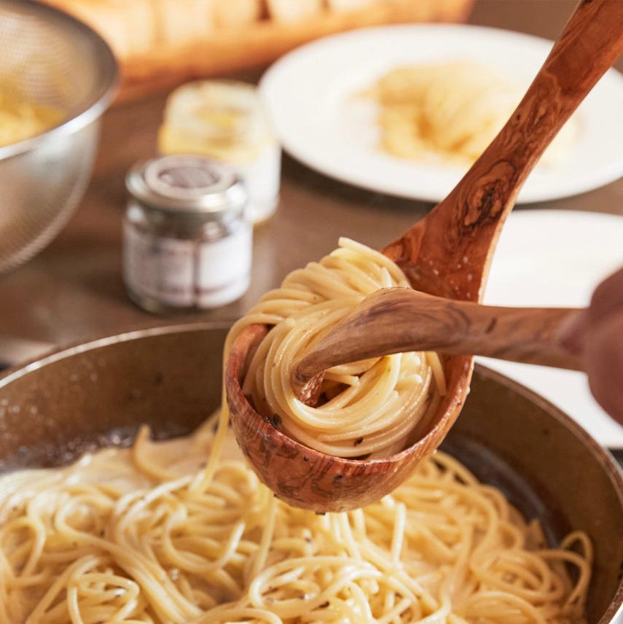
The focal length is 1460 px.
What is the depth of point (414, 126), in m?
0.833
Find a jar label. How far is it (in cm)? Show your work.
Position in the image: (188, 267)
Endpoints: (124, 264), (249, 270)
Apparent span = √((249 − 124)² + (270 − 264)²) = 125 px
True span ≈ 6.0 cm
Distance = focal length × true span / apparent span = 1460 × 6.0 / 125 = 70.1 cm
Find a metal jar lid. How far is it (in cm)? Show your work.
Position in the image: (186, 186)
Endpoints: (125, 178), (245, 193)
Apparent span = √((245 − 125)² + (193 − 178)²) = 121 px
True span ≈ 5.7 cm
Distance = focal length × true span / apparent span = 1460 × 5.7 / 121 = 68.8 cm
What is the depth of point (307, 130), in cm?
81.7
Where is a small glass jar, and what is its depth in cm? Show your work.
Position in the image: (186, 235)
Endpoints: (183, 155), (189, 310)
Apparent span = √((189 − 183)² + (310 − 155)²) = 155 px
True span ≈ 7.3 cm
Distance = focal length × true span / apparent span = 1460 × 7.3 / 155 = 68.8 cm
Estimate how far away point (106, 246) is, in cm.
75.3
